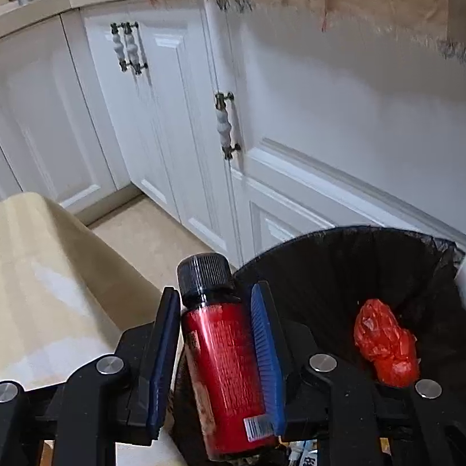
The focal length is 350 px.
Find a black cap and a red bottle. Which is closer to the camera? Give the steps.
Black cap: pixel (202, 274), depth: about 12.2 cm
Red bottle: pixel (237, 429), depth: about 8.5 cm
Depths: 8.5 < 12.2
Closer to the camera: red bottle
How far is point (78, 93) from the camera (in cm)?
95.5
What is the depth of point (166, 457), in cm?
11.8
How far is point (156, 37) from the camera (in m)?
0.60
